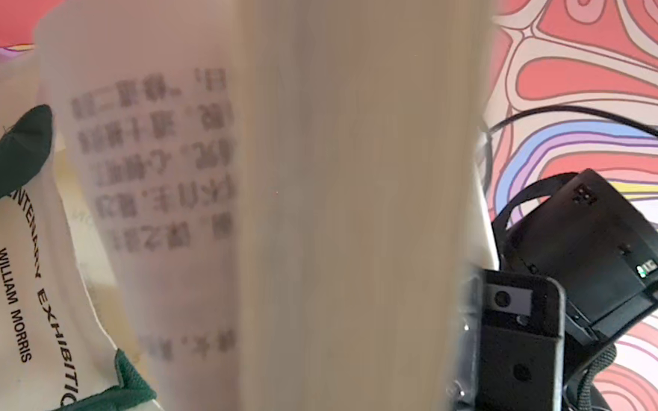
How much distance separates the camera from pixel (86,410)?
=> About 11.3 in.
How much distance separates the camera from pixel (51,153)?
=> About 12.2 in.
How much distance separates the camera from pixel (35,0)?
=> About 23.5 in.
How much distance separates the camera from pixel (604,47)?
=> About 31.6 in.
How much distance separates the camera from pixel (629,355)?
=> About 31.0 in.
